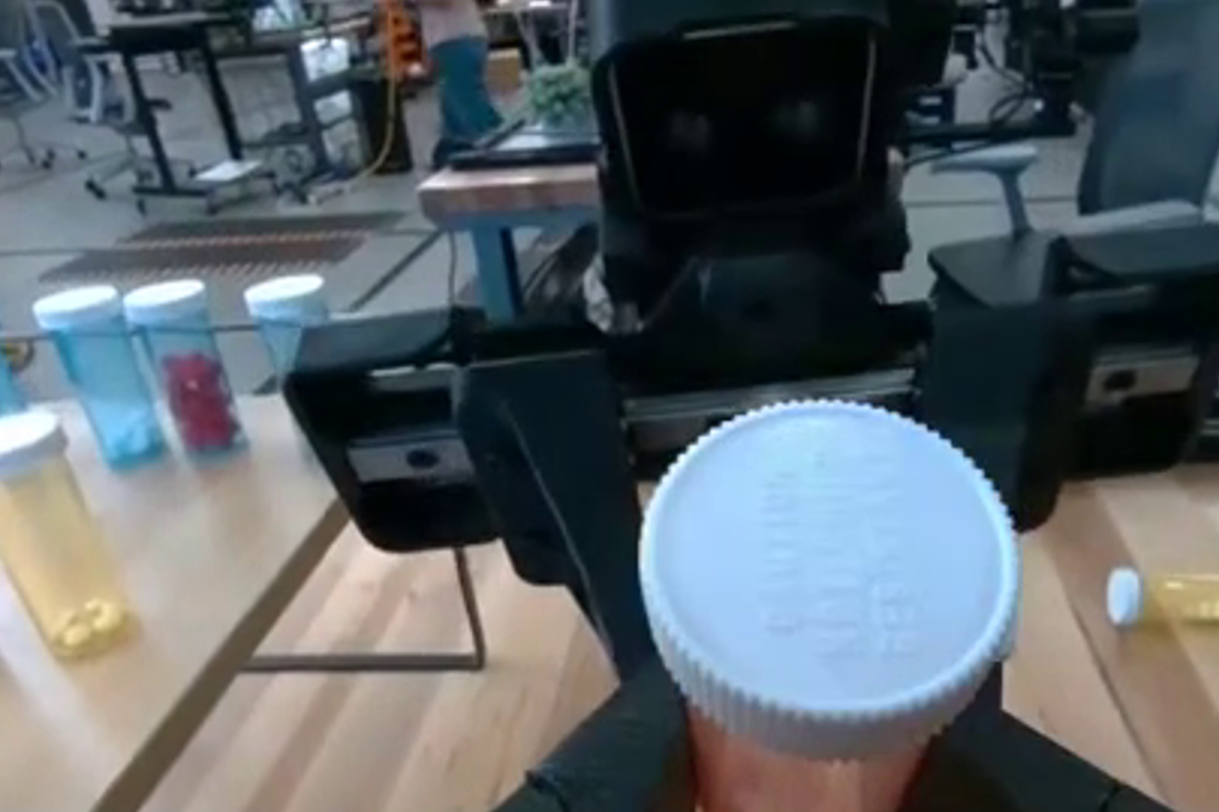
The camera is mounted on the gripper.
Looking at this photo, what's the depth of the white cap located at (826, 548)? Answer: 6.8 centimetres
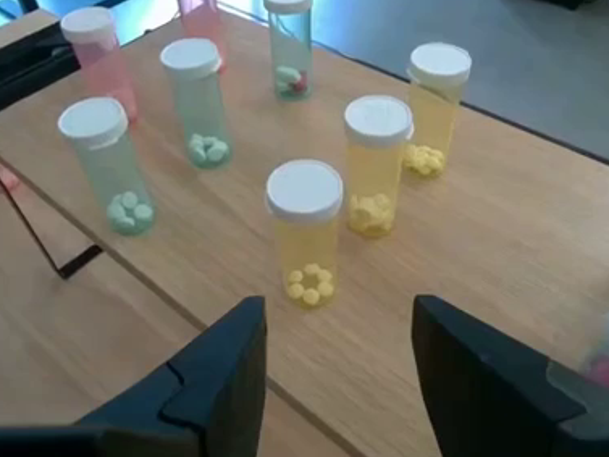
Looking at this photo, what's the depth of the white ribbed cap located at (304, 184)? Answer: 18.1 centimetres
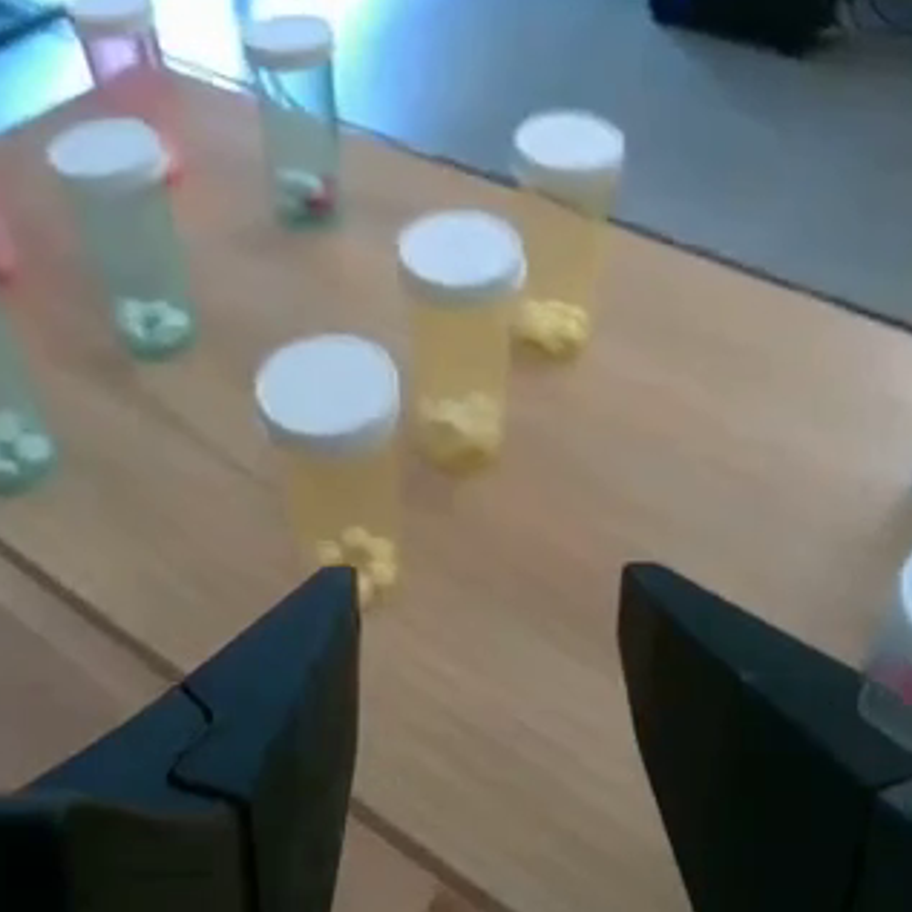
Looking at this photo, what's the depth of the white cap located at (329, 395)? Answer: 16.9 centimetres
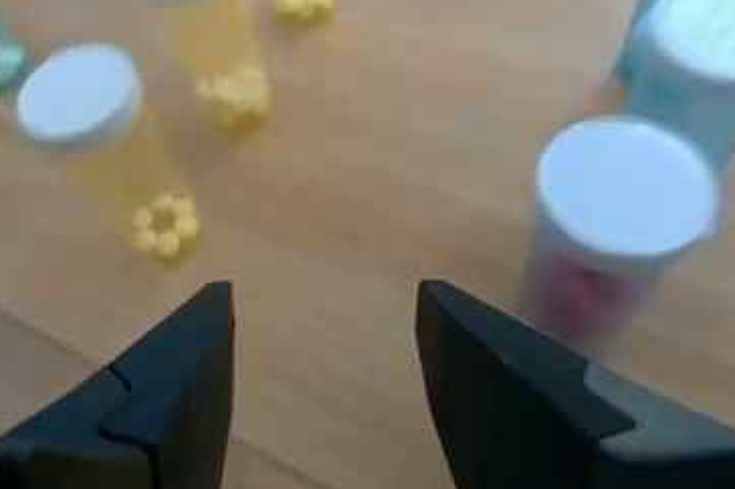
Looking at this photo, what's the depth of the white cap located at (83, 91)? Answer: 13.9 centimetres
